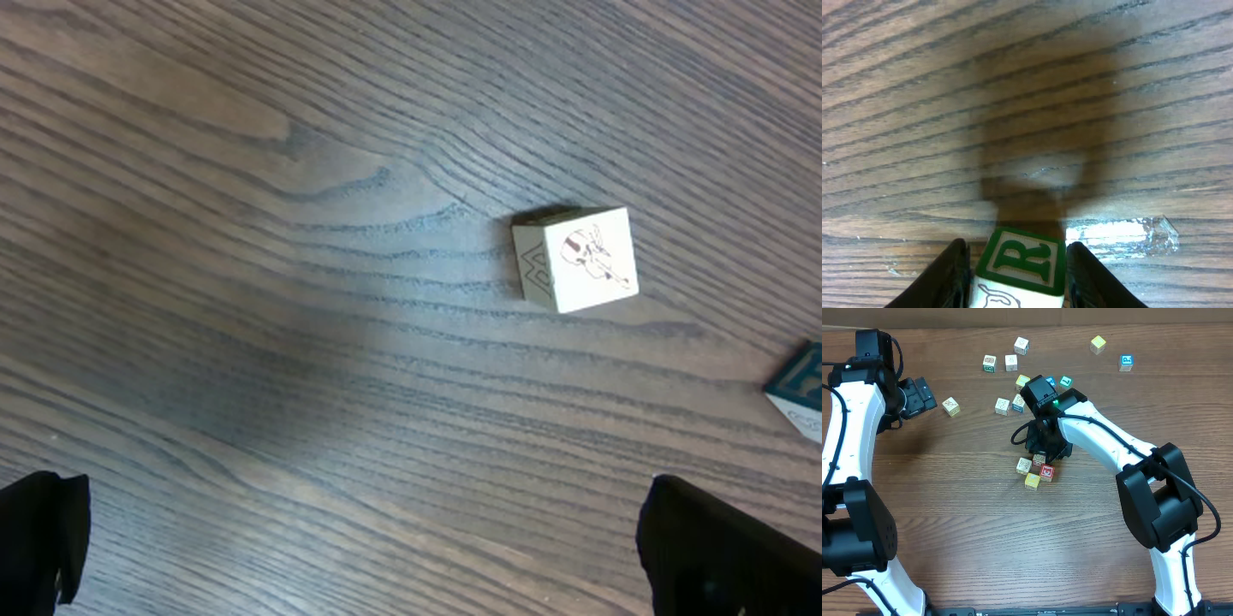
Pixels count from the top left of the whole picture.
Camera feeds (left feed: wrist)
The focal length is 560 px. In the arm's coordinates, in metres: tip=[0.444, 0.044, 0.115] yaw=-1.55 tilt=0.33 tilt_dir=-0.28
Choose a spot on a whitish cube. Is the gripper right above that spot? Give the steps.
Whitish cube: at (576, 259)
Where the gripper would land: (308, 352)
Offset right in the picture ≈ 0.090 m
Offset up in the picture ≈ 0.039 m
Picture right, in the arm's axes = (cos(yaw), sin(yaw)) = (cos(-1.55), sin(-1.55)) = (0.021, -1.000)
Picture up, in the arm's axes = (-sin(yaw), cos(yaw)) = (1.000, 0.021)
Move = offset right * picture right + offset up * picture up = 0.090 * (0.021, -1.000) + 0.039 * (1.000, 0.021) = (0.041, -0.089) m
New position = tip + move = (0.444, 0.044) + (0.041, -0.089) = (0.485, -0.045) m
Distance to move = sqrt(0.041^2 + (-0.089)^2) = 0.098 m
Lined up (within 0.02 m)? 0.098 >= 0.02, so no
